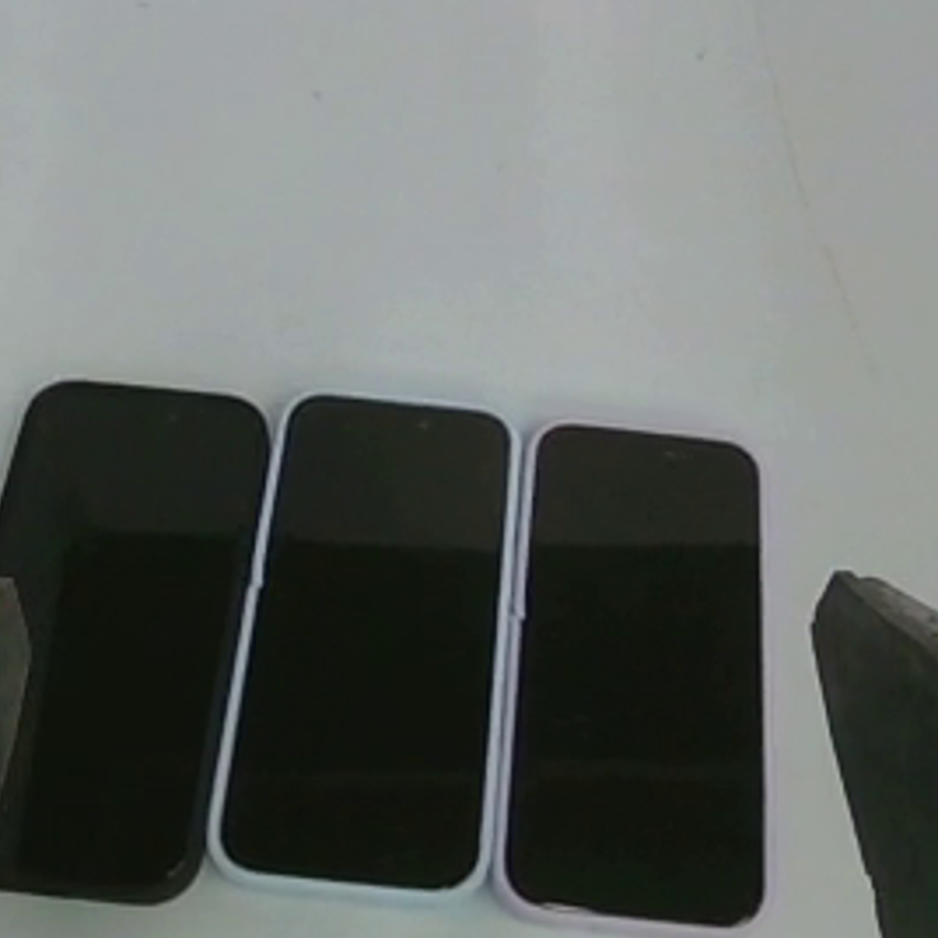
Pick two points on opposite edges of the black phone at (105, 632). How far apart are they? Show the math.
Real size ≈ 15.0 cm
Opposite edges: (61, 895), (146, 391)
Size in the image = √((146 − 61)² + (895 − 391)²) = 511 px
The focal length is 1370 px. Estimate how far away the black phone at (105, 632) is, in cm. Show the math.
Distance = focal length × real size / size in the image = 1370 × 15.0 / 511 = 40.2 cm
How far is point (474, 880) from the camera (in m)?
0.363
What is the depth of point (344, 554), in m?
0.404
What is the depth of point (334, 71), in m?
0.507
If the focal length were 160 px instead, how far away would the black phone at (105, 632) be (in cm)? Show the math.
Distance = focal length × real size / size in the image = 160 × 15.0 / 511 = 4.7 cm
